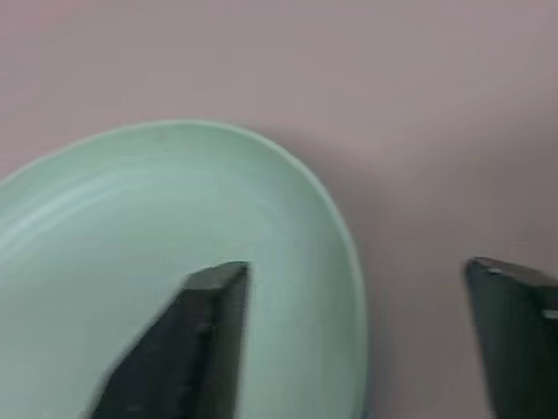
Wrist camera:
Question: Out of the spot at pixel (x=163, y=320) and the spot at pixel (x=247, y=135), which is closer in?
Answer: The spot at pixel (x=163, y=320).

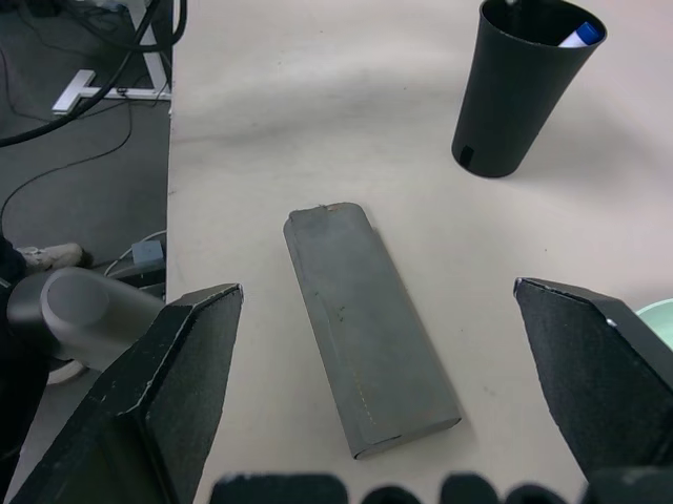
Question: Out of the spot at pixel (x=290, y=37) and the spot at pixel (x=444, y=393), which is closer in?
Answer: The spot at pixel (x=444, y=393).

